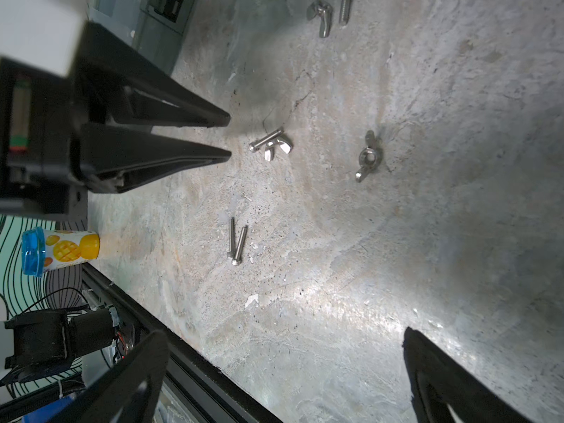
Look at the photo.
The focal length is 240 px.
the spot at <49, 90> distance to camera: 103 mm
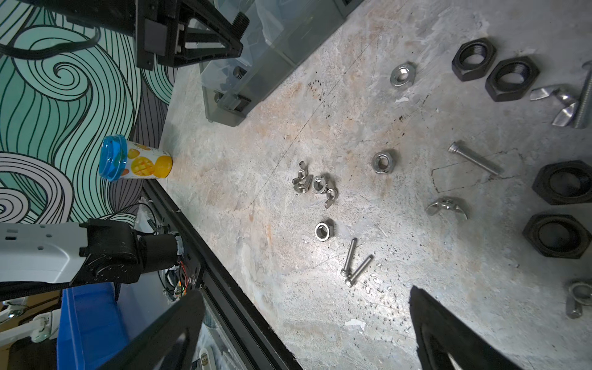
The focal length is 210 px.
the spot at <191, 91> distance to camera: 491 mm
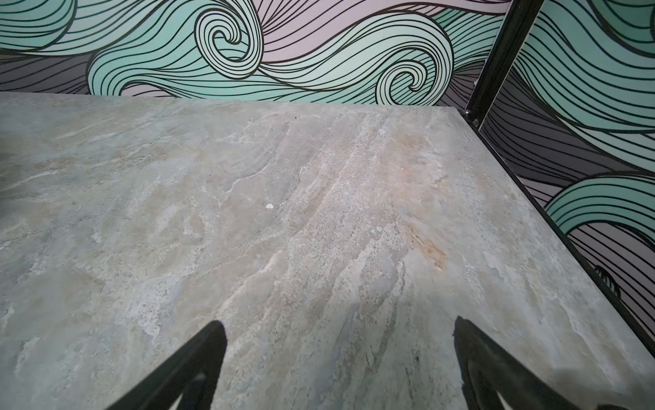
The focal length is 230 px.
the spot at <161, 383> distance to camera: 66 mm
